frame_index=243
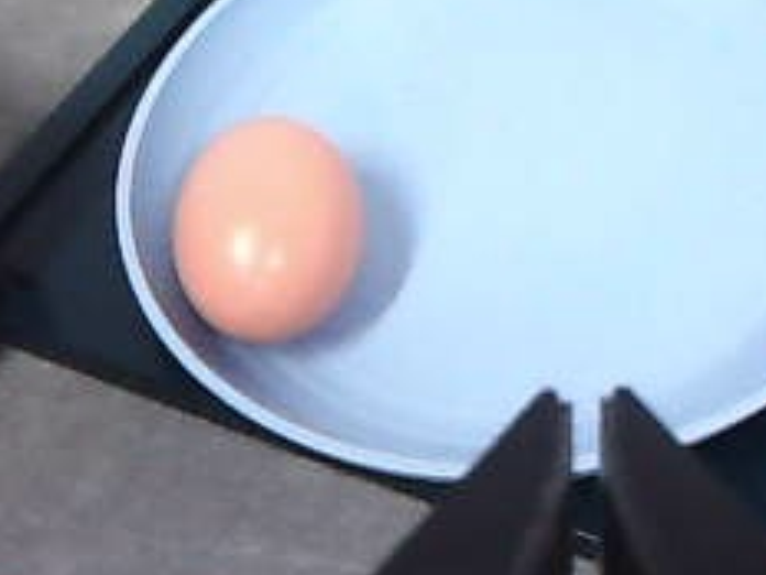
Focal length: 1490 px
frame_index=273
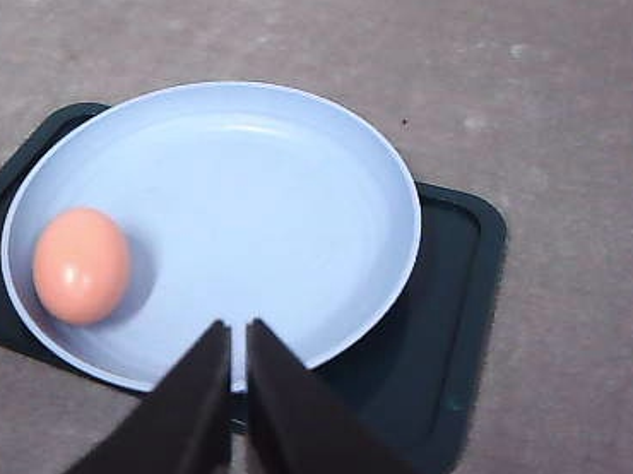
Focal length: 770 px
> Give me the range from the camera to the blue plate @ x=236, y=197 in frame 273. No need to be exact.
Maybe 40 centimetres.
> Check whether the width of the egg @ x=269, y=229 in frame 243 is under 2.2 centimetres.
no
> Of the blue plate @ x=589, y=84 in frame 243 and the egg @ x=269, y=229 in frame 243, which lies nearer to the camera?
I'd say the egg.
